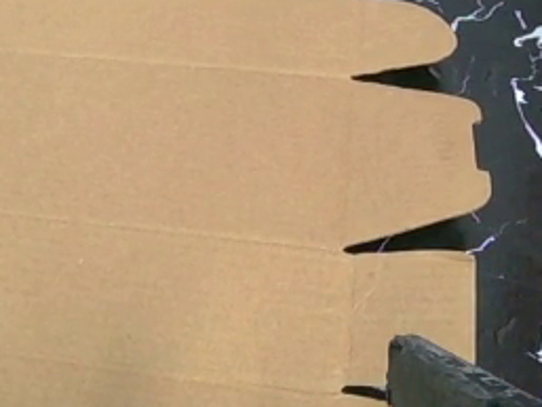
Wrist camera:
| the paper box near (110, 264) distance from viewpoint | 27.0 centimetres. |
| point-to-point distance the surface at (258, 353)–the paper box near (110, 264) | 5.8 centimetres. |
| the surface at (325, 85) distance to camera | 33.2 centimetres. |
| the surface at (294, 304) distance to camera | 26.4 centimetres. |
